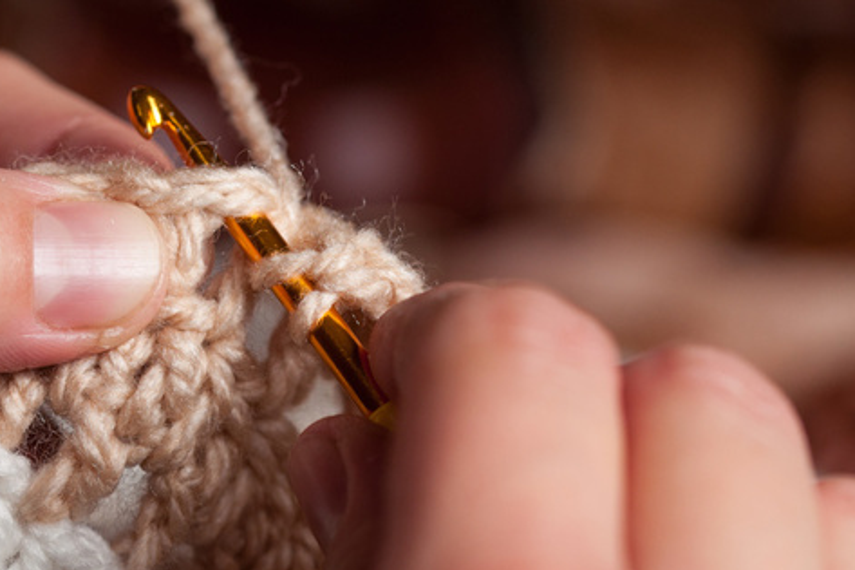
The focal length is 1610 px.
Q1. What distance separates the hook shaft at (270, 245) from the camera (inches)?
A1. 6.4 inches

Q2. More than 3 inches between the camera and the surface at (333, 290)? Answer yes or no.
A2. yes

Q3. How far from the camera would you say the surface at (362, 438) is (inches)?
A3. 6.0 inches

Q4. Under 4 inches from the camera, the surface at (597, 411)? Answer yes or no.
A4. no

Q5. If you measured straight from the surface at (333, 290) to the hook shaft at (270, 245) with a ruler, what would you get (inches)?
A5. 0.4 inches

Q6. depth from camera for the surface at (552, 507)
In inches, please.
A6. 5.3 inches

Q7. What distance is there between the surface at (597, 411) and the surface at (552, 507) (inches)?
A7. 0.5 inches

